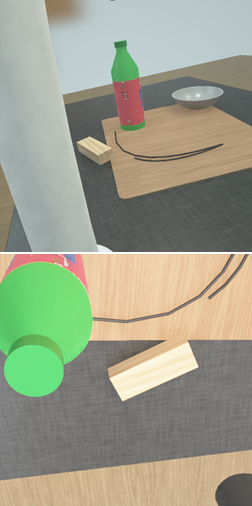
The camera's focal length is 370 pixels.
Query: Is the block @ column 152, row 367 at less than 21 centimetres from the camera? Return JSON.
Result: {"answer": false}
Query: Length of the straight line joining the point at column 38, row 498 and the block @ column 152, row 367? I need it in centimeters. Round it. Return JSON.
Result: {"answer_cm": 142}
Query: State how much farther from the camera the point at column 160, row 457 is than the point at column 40, row 395. I need it in centimeters. Round it. Return JSON.
Result: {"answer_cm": 33}
Query: how far away is the bottle @ column 41, row 312 from the camera in this shot
I need it in centimeters. Round it. Return JSON.
Result: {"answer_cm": 21}
Query: How far is the bottle @ column 41, row 312 located from the point at column 222, row 290? I need it in centimeters. Round it. Return JSON.
Result: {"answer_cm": 26}
Query: Estimate how far the point at column 9, row 299 lies from the point at column 156, row 319 in the physical scene. I need it in centimeters. Round it. Return JSON.
Result: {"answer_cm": 23}
Query: Which is farther from the spot the photo was taken from, the point at column 222, row 290 or the point at column 38, row 498? Return JSON.
Result: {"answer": "point at column 38, row 498"}
